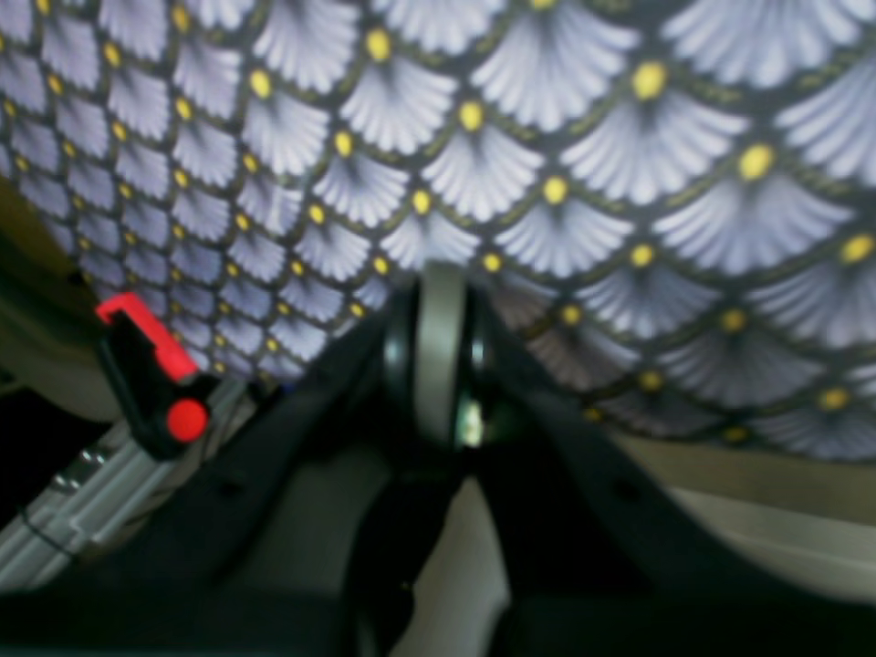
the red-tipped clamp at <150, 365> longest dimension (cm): 8.9
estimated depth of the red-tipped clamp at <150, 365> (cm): 27.1
